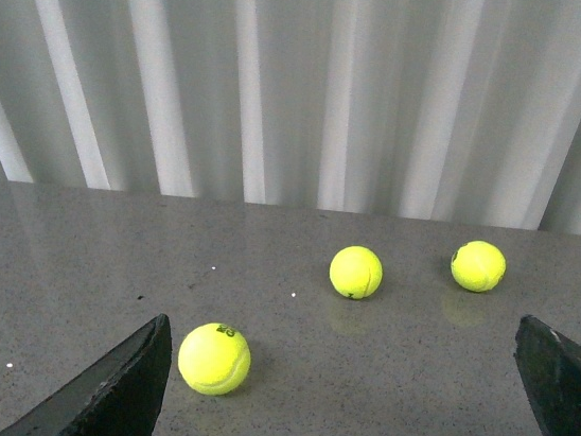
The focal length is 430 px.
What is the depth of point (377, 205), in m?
0.758
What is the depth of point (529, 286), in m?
0.590
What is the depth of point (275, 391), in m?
0.412
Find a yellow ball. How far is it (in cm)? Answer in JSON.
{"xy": [214, 358], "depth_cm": 37.3}
